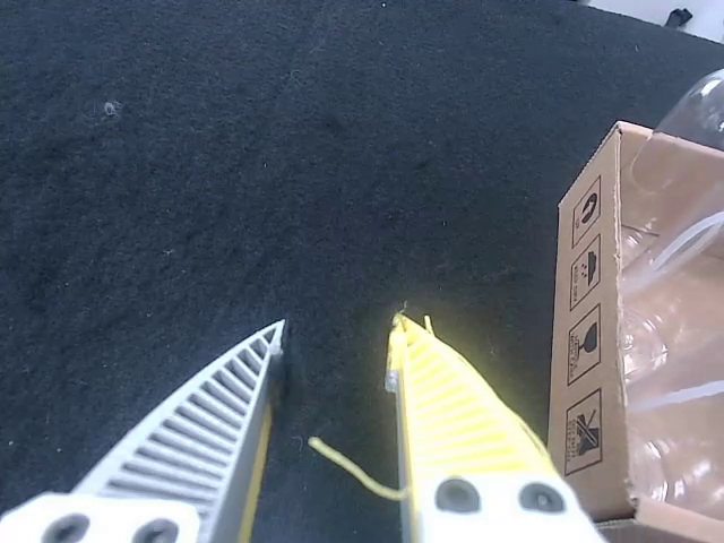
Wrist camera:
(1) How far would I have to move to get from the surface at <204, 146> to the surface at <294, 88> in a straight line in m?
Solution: 0.060
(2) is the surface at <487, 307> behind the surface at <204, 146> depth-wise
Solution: no
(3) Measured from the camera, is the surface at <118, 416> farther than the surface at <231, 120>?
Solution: no
